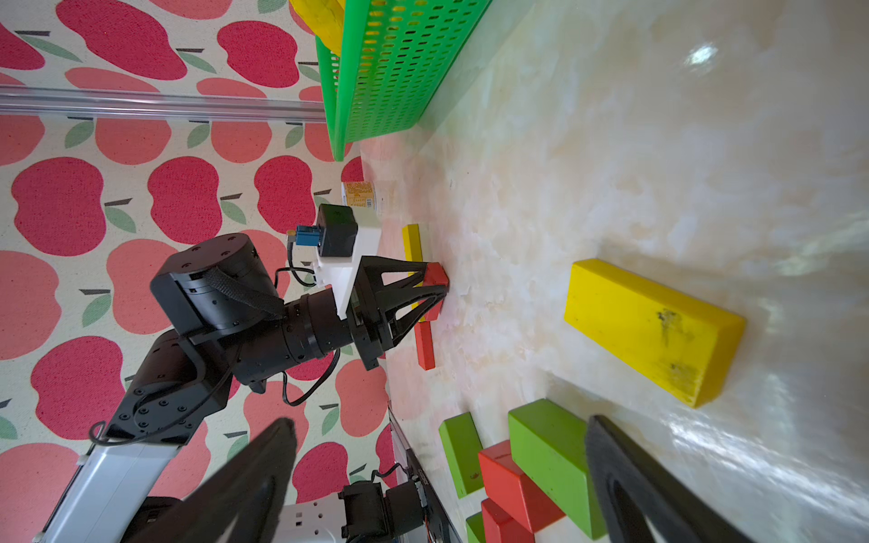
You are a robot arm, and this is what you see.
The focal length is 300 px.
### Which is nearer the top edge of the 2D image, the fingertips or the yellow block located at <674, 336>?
The yellow block located at <674, 336>.

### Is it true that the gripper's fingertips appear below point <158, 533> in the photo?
No.

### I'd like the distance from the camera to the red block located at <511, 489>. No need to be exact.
Roughly 8 in.

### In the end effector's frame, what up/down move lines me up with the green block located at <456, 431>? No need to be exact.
7 in down.

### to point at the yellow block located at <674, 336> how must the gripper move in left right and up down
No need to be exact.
3 in right; 1 in up.

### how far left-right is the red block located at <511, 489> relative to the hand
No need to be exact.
2 in right.

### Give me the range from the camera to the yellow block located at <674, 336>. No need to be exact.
Roughly 4 in.

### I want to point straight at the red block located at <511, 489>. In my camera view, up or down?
Down.

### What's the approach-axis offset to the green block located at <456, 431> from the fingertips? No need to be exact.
Roughly 5 in.

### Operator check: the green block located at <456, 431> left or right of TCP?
Right.

